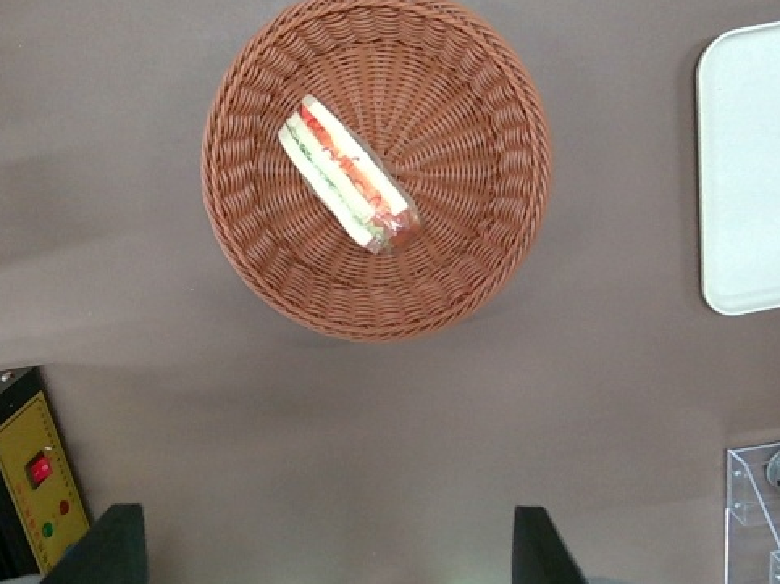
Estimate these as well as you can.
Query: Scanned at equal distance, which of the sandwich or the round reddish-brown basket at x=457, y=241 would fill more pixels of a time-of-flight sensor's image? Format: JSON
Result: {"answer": "the round reddish-brown basket"}
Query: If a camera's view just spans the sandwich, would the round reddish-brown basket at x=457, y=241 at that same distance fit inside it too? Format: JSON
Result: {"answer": "no"}
